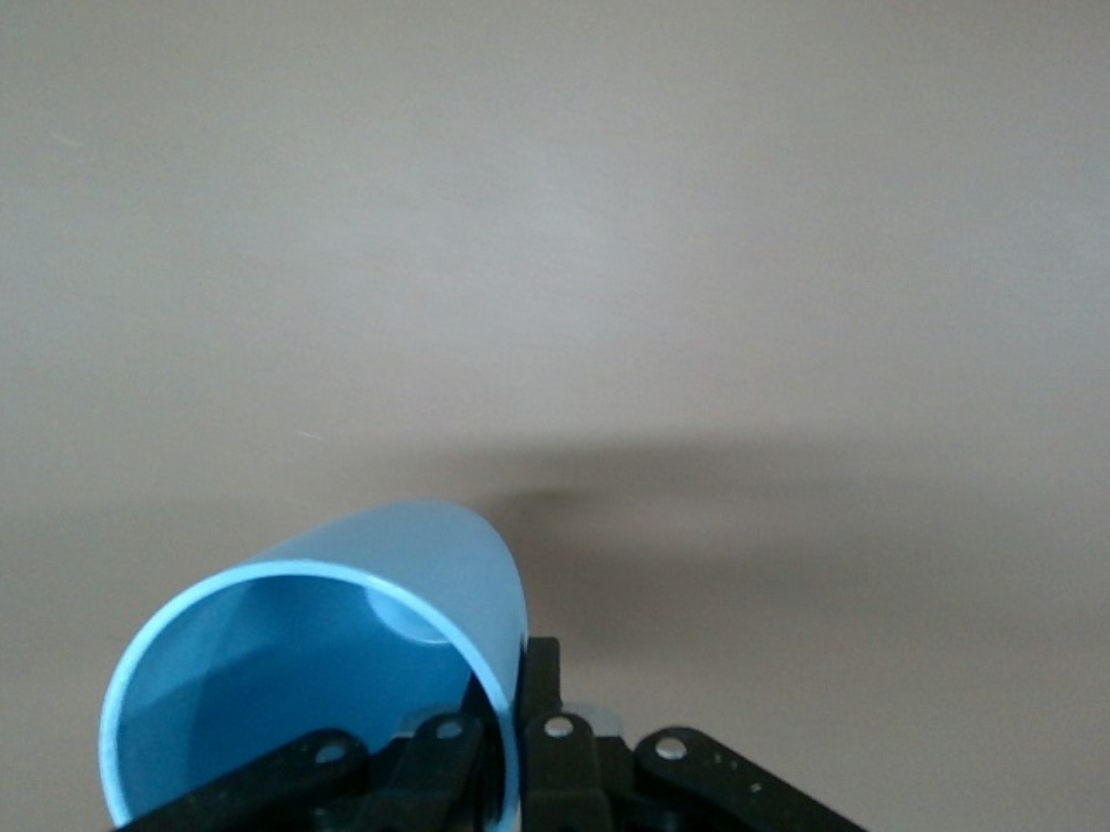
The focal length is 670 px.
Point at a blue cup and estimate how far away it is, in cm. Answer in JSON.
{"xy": [356, 628], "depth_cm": 20.3}
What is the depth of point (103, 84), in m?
0.30
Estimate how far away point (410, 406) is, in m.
0.32
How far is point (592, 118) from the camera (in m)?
0.30
